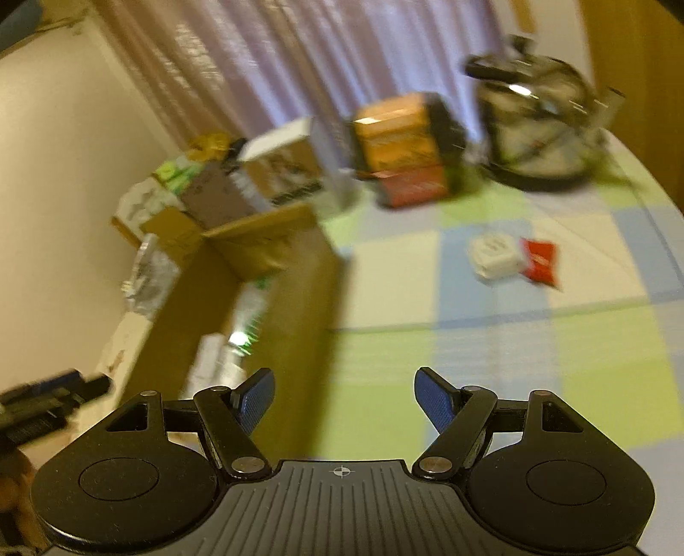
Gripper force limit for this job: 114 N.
Distance of the box wall at (299, 300) relative to the point at (491, 256) (centimetres)? Return JSON.
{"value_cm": 24.1}
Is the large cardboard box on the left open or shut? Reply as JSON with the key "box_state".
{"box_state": "open"}
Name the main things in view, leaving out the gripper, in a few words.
Kettle, black-and-orange container, cardboard boxes, small white item, small red item, curtain
How far is the spot at (546, 143) away from the spot at (281, 122) (centimetres)? Return JSON.
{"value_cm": 137.3}
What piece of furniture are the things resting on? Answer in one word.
Table
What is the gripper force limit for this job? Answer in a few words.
114 N
From where this photo was taken, how far away is the box wall at (299, 300) (centimetres)? Return JSON.
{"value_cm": 36.9}
How much is the distance from the steel kettle at (535, 128) to the orange-labelled black container at (401, 162) (centimetres)? Return JSON.
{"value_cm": 21.8}
